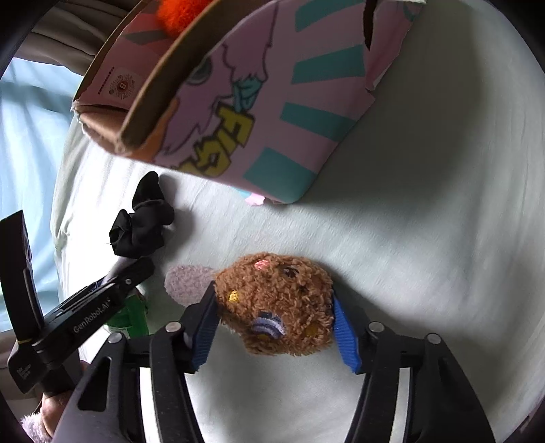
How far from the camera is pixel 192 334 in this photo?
2.82 inches

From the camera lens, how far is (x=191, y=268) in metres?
0.146

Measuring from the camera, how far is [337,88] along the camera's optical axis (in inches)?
2.48

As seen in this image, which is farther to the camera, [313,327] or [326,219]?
[326,219]

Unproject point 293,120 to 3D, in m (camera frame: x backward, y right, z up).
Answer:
(-0.061, 0.007, 0.036)

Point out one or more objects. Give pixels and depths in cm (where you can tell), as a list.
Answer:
- light blue curtain (24,136)
- brown plush toy (276,300): 9.3 cm

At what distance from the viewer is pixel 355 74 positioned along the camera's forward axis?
6.2 centimetres

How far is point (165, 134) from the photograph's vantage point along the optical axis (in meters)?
0.034

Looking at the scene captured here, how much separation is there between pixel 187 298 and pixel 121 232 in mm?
91

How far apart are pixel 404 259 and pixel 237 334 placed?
0.409ft

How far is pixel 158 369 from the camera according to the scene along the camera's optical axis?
0.051m

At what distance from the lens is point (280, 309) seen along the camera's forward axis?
3.64 inches

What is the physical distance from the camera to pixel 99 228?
233mm

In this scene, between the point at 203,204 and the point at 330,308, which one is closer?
the point at 330,308

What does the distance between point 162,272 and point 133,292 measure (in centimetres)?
3.6

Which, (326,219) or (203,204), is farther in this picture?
(203,204)

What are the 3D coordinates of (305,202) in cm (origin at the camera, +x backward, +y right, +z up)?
(-12.2, 1.9, 1.8)

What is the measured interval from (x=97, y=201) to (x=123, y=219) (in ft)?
0.553
